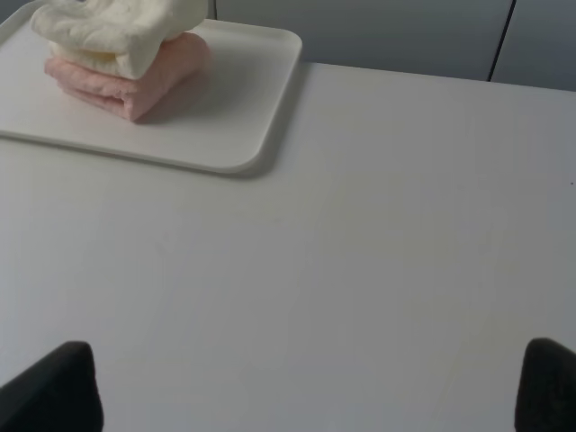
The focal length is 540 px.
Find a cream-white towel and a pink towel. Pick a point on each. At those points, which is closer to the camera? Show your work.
Cream-white towel: pixel (109, 36), depth: about 49.8 cm
Pink towel: pixel (183, 56), depth: about 56.4 cm
Depths: 49.8 < 56.4
Closer: cream-white towel
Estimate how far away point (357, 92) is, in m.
0.585
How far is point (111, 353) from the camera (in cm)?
37.9
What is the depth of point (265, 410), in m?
0.353
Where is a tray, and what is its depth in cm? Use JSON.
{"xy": [211, 125], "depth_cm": 54.8}
